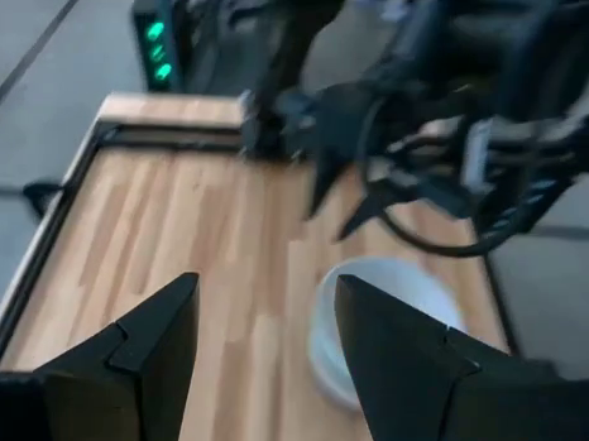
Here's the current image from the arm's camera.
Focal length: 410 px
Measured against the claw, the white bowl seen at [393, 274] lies right.
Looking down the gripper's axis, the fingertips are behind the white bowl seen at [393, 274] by 13.2 in.
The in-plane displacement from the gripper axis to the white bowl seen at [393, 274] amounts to 6.8 in right and 6.5 in down.
